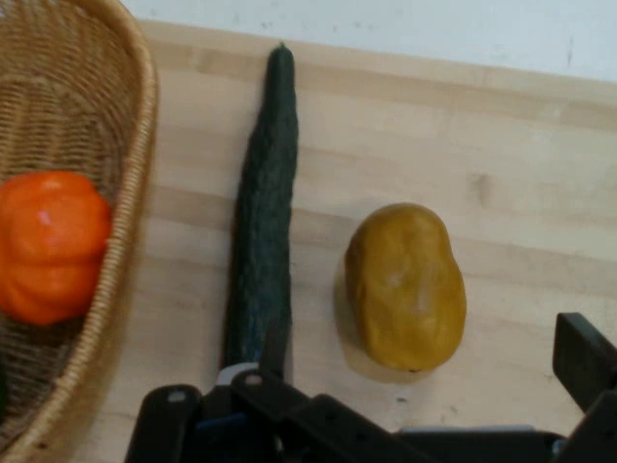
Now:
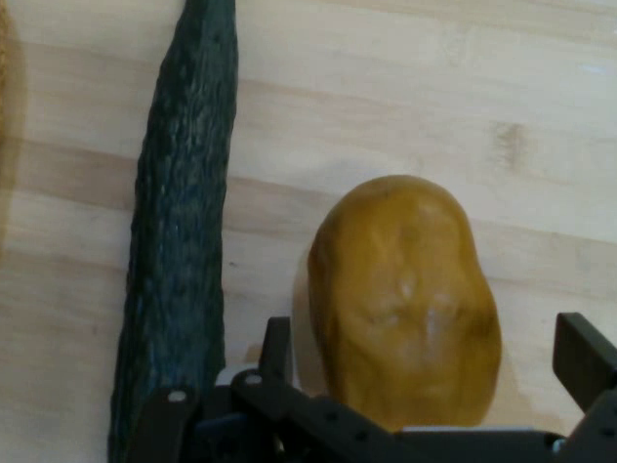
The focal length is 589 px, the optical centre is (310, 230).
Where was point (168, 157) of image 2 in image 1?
[257, 193]
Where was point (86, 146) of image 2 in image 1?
[197, 189]
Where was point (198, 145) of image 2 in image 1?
[275, 186]
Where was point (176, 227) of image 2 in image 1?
[262, 234]
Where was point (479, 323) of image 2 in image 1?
[451, 288]
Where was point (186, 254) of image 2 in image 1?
[269, 251]
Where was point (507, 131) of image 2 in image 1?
[478, 179]
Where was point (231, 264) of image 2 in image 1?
[294, 264]
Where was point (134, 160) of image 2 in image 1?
[228, 198]
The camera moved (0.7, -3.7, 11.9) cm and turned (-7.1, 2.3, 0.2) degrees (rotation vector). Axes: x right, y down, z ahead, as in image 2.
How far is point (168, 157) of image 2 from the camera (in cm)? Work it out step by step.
Match in image 1: (257, 193)
Lens distortion: small
Corrected for the turn = (257, 193) rotated by (7.1, -2.3, -0.2) degrees = (232, 119)
Shift in x = 232 - 168 = 64 px
Pixels from centre = 232 - 310 = -78 px
Depth = (focal length * move right - pixels from centre * move ahead) / shift = (589 * 0.7 - (-78) * 11.9) / 64 = (412.3 - (-928.2)) / 64 = 1340.5 / 64 = 20.9 cm
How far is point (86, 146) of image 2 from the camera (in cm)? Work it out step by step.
Match in image 1: (197, 189)
Lens distortion: small
Corrected for the turn = (197, 189) rotated by (7.1, -2.3, -0.2) degrees = (170, 114)
Shift in x = 170 - 86 = 84 px
Pixels from centre = 170 - 310 = -140 px
Depth = (focal length * move right - pixels from centre * move ahead) / shift = (589 * 0.7 - (-140) * 11.9) / 84 = (412.3 - (-1666)) / 84 = 2078.3 / 84 = 24.7 cm
